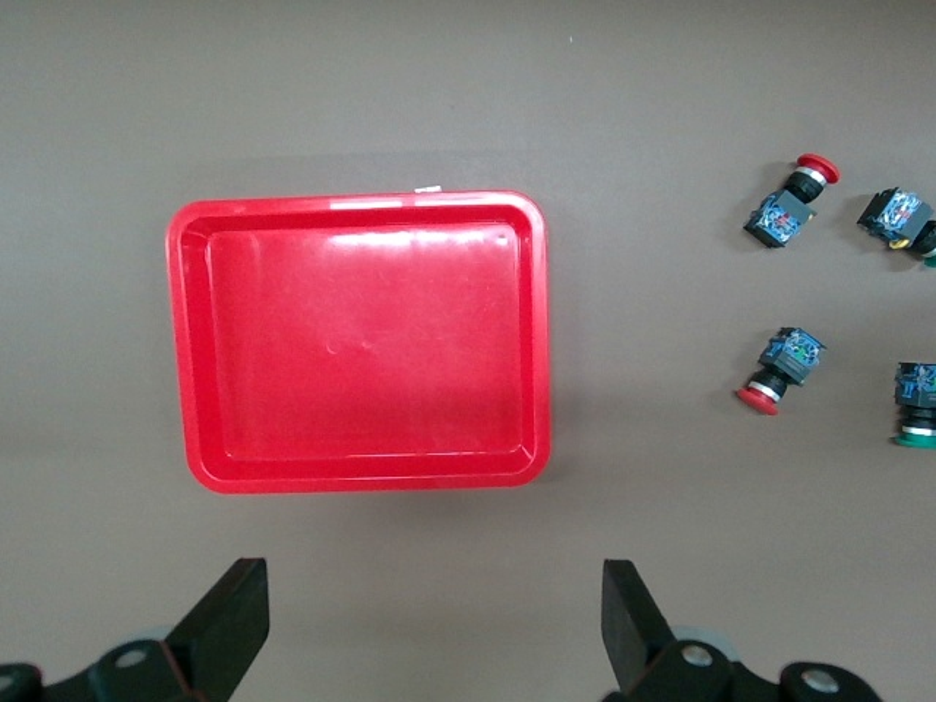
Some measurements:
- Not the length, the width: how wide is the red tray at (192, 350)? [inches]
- Roughly 13.0 inches
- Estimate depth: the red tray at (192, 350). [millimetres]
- Roughly 502 millimetres
